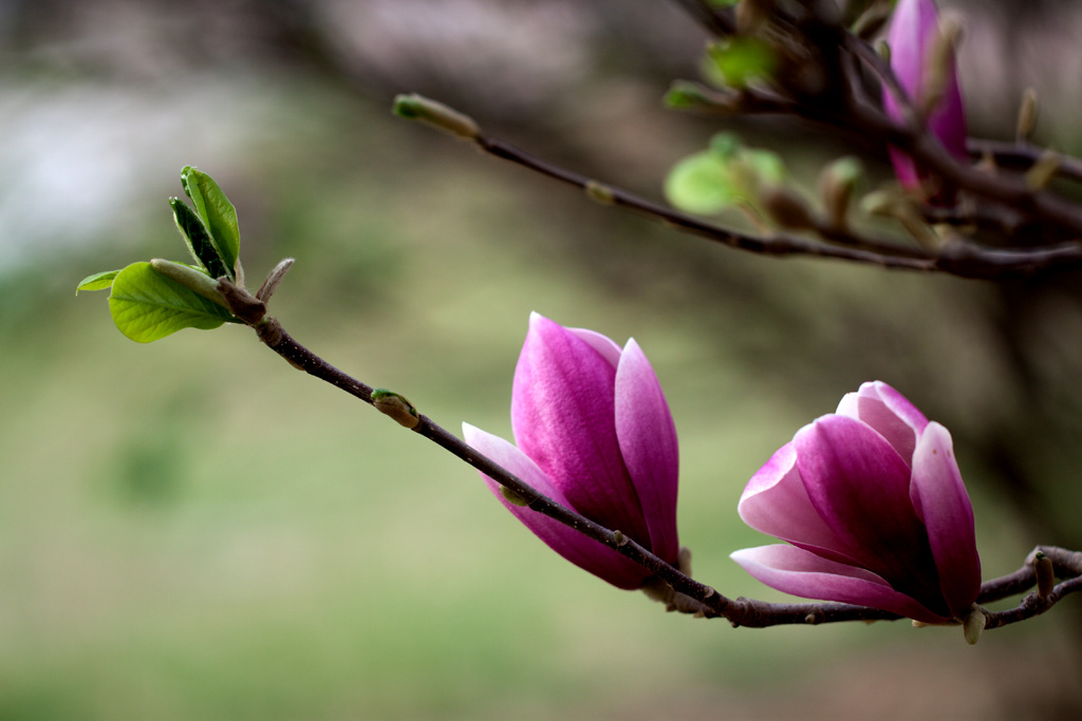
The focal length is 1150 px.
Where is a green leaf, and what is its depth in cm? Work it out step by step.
Pixel: (160, 305)
Opposite edges: (109, 296), (237, 321)
Size in pixels = sqrt((237 - 109)**2 + (321 - 296)**2) = 130 px
Real size ~ 2.8 cm
Depth = focal length * real size / size in pixels = 1150 * 2.8 / 130 = 24.8 cm
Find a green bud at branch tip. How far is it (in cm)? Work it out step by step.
Pixel: (436, 116)
Opposite edges: (395, 99), (480, 133)
Size in pixels = sqrt((480 - 395)**2 + (133 - 99)**2) = 92 px
Real size ~ 2.7 cm
Depth = focal length * real size / size in pixels = 1150 * 2.7 / 92 = 33.8 cm
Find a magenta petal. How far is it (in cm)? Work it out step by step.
Pixel: (574, 423)
Opposite edges: (530, 316), (638, 541)
Size in pixels = sqrt((638 - 530)**2 + (541 - 316)**2) = 250 px
Real size ~ 6.4 cm
Depth = focal length * real size / size in pixels = 1150 * 6.4 / 250 = 29.4 cm
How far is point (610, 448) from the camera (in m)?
0.30
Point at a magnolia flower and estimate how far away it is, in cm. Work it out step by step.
Pixel: (590, 446)
Opposite edges: (546, 318), (637, 586)
Size in pixels = sqrt((637 - 546)**2 + (586 - 318)**2) = 283 px
Real size ~ 7.3 cm
Depth = focal length * real size / size in pixels = 1150 * 7.3 / 283 = 29.7 cm
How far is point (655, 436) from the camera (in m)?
0.30
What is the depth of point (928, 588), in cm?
28.6
